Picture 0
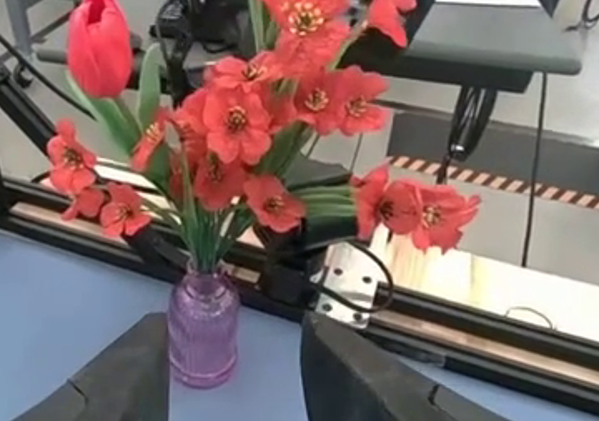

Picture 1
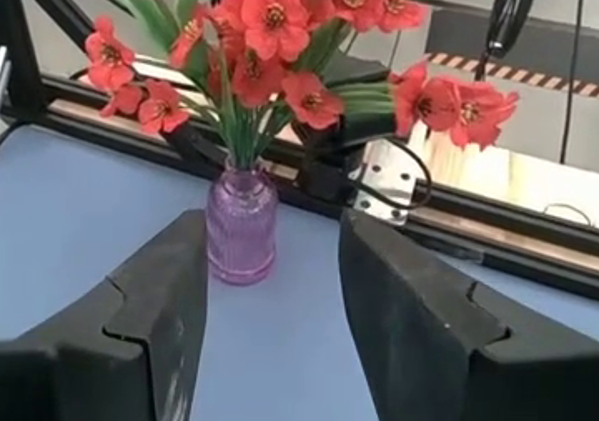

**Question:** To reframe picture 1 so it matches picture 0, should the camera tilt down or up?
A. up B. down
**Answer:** A

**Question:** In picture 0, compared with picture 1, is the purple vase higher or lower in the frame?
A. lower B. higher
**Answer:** A

